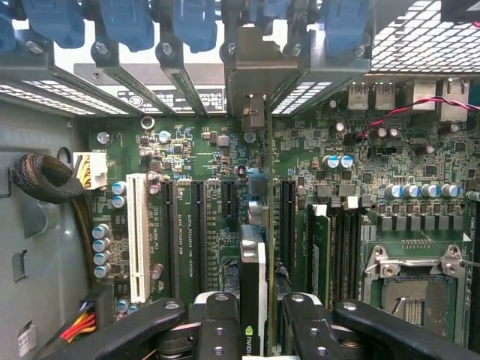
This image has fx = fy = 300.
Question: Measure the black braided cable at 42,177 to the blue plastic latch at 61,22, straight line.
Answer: 88 millimetres.

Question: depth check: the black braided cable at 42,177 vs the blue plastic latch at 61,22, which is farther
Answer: The black braided cable.

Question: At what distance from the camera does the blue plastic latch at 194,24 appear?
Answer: 81 millimetres.

